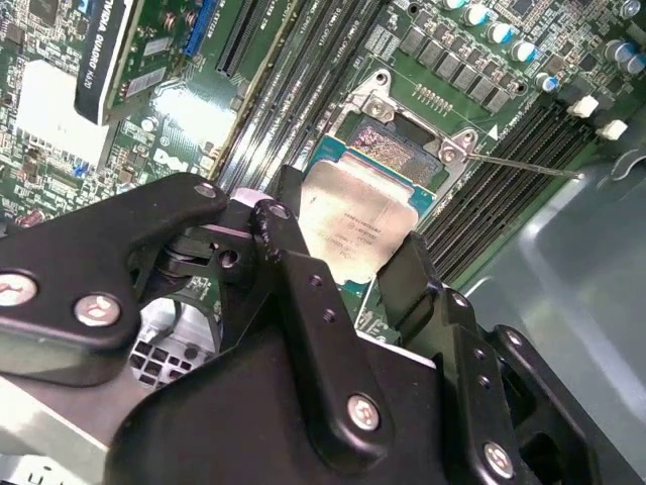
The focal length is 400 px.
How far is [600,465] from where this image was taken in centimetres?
8.3

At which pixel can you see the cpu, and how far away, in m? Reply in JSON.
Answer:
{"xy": [353, 227], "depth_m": 0.150}

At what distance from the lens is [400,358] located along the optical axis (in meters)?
0.091

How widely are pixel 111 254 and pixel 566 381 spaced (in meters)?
0.183

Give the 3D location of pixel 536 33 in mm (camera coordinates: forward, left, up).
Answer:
(185, -101, 96)

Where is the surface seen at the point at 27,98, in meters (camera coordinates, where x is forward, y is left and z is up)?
(0.203, 0.151, 0.072)

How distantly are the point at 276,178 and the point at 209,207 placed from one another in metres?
0.127

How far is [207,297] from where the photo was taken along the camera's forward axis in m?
0.277

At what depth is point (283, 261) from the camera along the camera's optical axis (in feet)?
0.298

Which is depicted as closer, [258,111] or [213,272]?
[213,272]

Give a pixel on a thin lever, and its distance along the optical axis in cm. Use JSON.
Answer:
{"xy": [525, 165], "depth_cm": 21.6}

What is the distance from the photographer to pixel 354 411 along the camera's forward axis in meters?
0.063

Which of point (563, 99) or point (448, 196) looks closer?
point (563, 99)

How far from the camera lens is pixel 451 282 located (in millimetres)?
258

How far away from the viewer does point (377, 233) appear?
5.95 inches

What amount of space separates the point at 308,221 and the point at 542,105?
0.447 ft

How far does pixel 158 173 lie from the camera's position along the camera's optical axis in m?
0.231

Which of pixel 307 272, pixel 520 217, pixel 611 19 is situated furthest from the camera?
pixel 520 217

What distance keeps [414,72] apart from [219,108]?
3.98 inches
